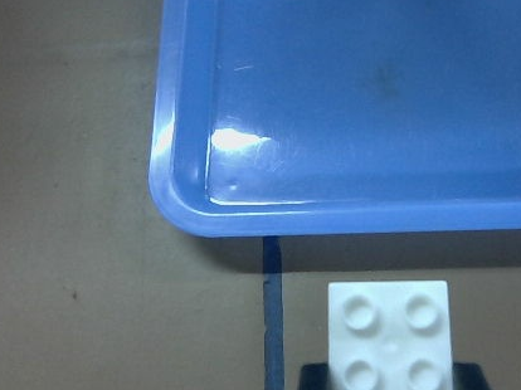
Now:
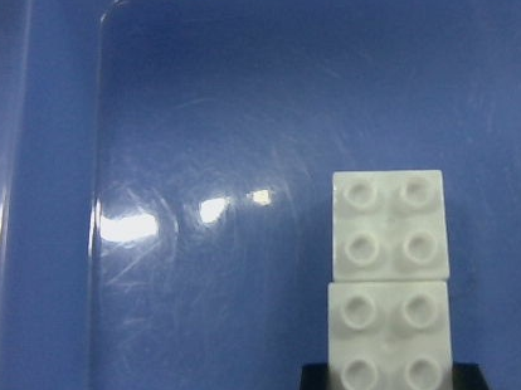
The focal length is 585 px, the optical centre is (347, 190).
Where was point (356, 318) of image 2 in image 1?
moved
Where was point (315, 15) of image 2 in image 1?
out of view
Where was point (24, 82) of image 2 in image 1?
out of view
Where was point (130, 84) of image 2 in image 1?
out of view
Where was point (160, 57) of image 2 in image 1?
out of view
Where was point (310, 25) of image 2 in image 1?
out of view
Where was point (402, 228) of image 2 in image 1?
out of view
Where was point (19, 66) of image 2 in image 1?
out of view
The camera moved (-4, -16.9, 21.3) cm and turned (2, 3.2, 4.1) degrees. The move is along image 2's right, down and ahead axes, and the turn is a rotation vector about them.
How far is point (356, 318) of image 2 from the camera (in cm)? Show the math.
Match in image 1: it moved, so can't triangulate
Depth by eye ~ 15.5 cm
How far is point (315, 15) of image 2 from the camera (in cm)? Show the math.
Match in image 1: out of view, so can't triangulate
Depth by eye ~ 21.5 cm
